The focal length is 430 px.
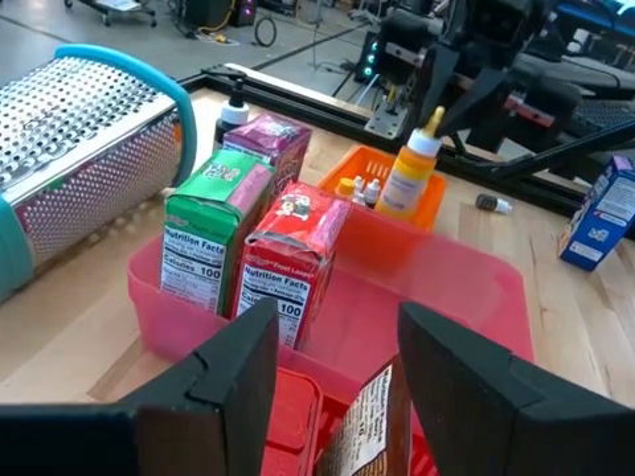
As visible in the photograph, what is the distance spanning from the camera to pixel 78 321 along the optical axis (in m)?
0.285

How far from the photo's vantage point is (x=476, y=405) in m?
0.070

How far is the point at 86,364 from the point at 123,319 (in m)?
0.042

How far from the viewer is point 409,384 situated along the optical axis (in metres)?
0.098

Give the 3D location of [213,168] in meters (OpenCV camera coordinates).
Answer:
(-0.059, -0.040, 0.242)

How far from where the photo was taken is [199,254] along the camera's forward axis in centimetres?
22.5

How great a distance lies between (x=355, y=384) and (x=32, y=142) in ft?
0.861

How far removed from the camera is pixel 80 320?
28.6 centimetres

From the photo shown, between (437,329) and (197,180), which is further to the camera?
(197,180)

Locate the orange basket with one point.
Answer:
[364, 169]

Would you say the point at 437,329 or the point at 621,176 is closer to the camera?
the point at 437,329

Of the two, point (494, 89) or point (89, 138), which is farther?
point (494, 89)

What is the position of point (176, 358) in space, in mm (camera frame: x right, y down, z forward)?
(-93, 79, 276)

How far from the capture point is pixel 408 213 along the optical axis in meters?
0.408

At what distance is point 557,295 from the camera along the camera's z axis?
1.542 feet

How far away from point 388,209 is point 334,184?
64 mm

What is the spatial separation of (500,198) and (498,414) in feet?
2.096

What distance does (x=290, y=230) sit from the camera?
8.40 inches
